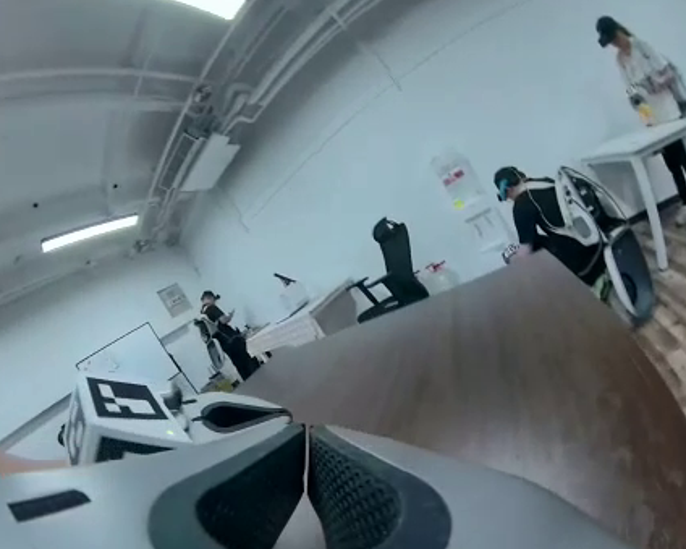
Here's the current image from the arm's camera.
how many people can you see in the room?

Three people are visible.

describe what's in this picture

A tilted wide-angle view past a gripper's jaws shows a brown tabletop in a white-walled room, with people in dark caps working, some wearing backpack-like gear, plus desks and a black office chair.

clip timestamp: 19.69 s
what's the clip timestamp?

The clip timestamp is 19.69 s.

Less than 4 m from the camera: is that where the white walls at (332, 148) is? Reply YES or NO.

YES.

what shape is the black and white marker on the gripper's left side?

It's a square, seen at an angle.

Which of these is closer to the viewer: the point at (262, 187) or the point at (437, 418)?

The point at (437, 418).

